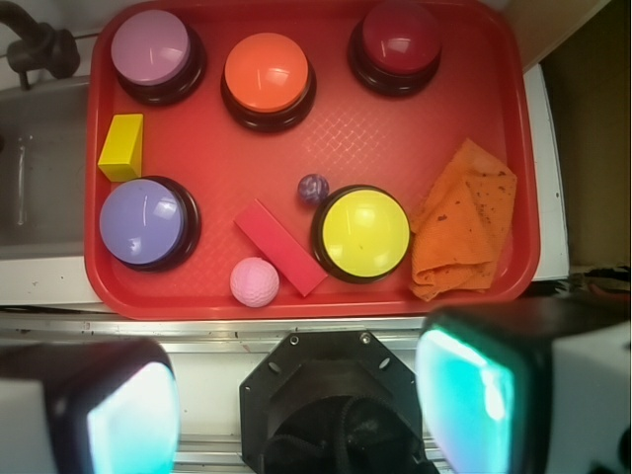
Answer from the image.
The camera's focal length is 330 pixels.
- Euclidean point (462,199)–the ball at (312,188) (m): 0.127
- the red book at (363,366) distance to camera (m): not visible
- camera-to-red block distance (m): 0.281
